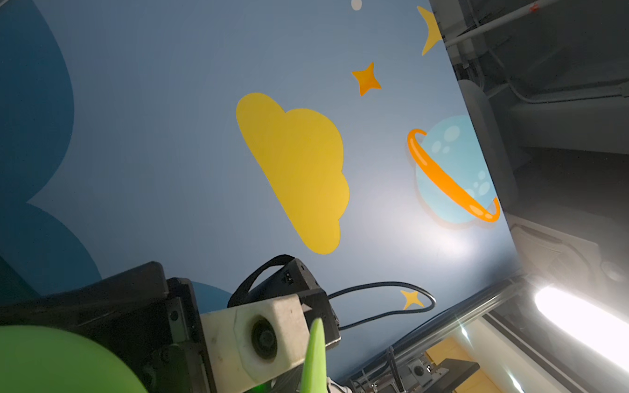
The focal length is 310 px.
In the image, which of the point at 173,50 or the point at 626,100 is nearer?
the point at 173,50

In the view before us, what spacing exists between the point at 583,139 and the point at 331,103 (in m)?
2.45

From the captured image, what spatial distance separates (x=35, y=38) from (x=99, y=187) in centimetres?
25.1

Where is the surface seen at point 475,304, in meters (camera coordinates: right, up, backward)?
(0.407, -0.261, -0.803)

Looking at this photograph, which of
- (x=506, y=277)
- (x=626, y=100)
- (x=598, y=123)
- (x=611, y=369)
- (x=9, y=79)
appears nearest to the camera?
(x=9, y=79)

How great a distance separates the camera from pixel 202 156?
0.64 m

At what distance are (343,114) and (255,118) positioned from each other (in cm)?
18.1

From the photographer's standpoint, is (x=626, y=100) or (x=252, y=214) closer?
(x=252, y=214)

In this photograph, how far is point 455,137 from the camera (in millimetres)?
731

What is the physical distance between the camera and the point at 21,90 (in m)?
0.56

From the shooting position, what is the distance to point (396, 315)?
0.79 metres

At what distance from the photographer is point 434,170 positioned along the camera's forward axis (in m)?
0.74

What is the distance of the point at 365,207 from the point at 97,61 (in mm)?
583

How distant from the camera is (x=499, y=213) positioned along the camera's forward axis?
79.2cm

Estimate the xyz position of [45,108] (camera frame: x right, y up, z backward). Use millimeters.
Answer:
(-495, 147, -569)

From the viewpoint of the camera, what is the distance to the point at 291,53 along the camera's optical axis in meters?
0.63

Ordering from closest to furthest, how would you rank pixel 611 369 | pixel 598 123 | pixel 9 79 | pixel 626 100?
pixel 9 79, pixel 611 369, pixel 626 100, pixel 598 123

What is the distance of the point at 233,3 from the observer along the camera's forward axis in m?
0.60

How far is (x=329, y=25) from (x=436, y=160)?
349 mm

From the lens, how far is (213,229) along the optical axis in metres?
0.67

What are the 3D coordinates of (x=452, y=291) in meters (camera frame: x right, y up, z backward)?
(0.354, -0.234, -0.813)

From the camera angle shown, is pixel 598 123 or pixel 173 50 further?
pixel 598 123

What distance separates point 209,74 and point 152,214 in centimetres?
28.6
